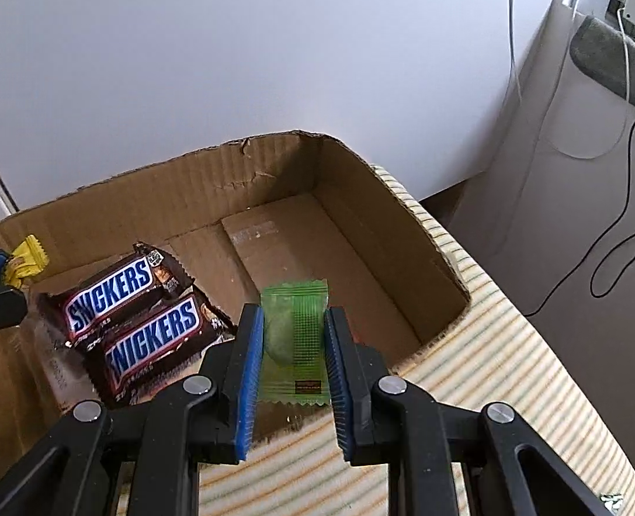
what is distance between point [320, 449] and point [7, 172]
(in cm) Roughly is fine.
roughly 25 cm
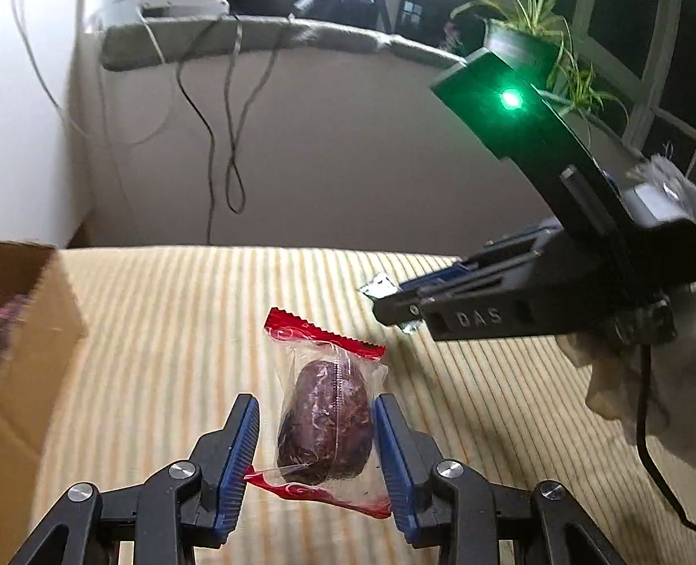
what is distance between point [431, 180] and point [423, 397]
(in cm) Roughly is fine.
roughly 49 cm
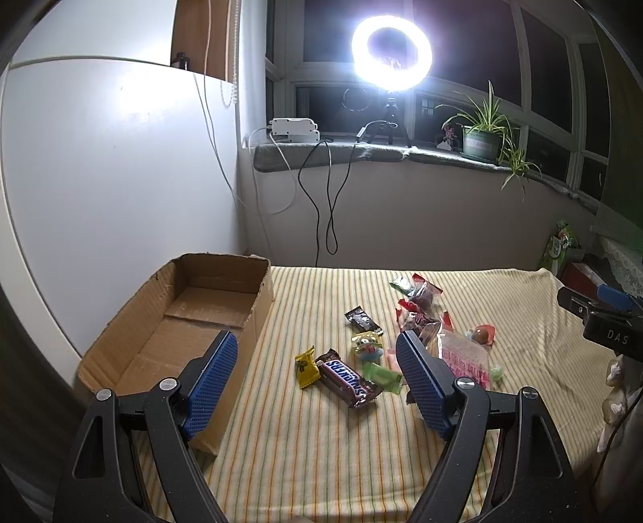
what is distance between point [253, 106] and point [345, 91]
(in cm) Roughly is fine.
roughly 76 cm
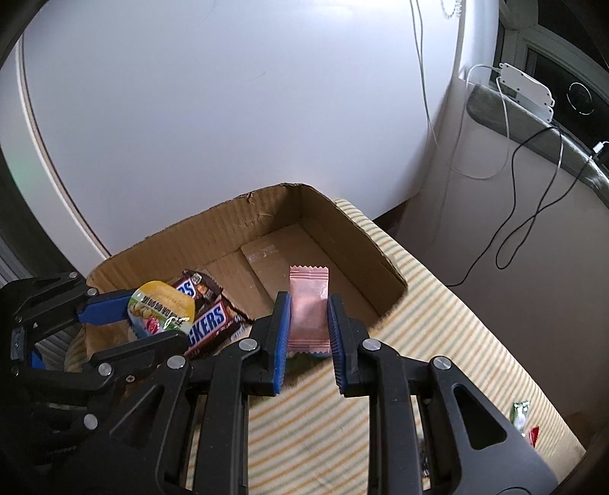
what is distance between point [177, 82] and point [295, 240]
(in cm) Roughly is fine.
roughly 20 cm
